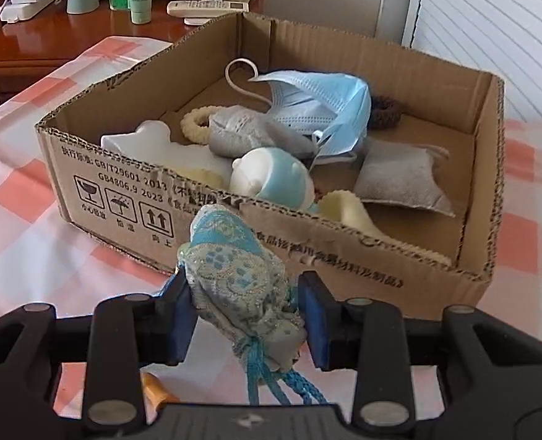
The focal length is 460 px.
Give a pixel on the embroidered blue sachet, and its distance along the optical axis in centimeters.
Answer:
(244, 284), 12.7 centimeters

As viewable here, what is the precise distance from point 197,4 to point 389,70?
1.457ft

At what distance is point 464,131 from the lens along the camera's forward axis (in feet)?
1.277

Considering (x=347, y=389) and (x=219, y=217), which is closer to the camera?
(x=219, y=217)

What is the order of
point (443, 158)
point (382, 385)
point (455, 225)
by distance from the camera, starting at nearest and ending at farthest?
point (382, 385) < point (455, 225) < point (443, 158)

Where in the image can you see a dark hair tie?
(387, 111)

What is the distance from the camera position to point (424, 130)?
385mm

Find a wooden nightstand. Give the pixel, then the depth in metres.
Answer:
(43, 34), 0.659 metres

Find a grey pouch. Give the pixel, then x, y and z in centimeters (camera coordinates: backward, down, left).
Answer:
[402,179], at (-28.6, -2.5, -8.4)

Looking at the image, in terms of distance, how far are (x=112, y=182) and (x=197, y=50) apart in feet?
0.605

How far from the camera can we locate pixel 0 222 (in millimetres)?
289

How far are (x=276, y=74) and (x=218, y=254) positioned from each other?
0.258m

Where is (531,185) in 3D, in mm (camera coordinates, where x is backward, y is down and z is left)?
(-353, -25, -226)

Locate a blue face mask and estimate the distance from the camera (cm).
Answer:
[322, 105], 35.0 cm

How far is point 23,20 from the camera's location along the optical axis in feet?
2.302

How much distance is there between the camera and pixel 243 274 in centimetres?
12.9

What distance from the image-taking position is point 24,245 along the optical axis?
27.8cm

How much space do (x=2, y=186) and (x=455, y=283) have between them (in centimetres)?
31.7

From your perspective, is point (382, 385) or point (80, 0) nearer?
point (382, 385)

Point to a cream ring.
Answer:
[198,123]

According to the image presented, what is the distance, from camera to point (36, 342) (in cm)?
7.3

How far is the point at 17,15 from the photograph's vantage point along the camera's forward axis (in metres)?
0.692

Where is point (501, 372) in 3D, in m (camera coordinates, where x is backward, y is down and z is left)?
(-0.065, 0.025, -0.037)
